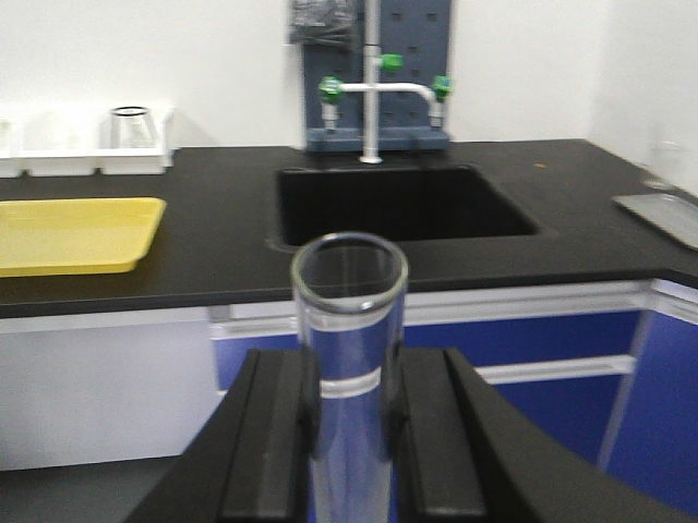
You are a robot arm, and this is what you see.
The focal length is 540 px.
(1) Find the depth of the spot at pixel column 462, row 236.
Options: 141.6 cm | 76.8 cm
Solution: 141.6 cm
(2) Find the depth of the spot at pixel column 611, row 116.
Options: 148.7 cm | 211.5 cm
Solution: 148.7 cm
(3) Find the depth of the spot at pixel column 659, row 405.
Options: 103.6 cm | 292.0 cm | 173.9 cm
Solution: 103.6 cm
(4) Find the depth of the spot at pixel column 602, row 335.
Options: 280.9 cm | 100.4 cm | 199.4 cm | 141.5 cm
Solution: 100.4 cm
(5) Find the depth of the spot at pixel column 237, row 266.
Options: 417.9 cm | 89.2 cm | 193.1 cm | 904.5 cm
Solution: 89.2 cm
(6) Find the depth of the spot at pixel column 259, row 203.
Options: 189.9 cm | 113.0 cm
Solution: 113.0 cm
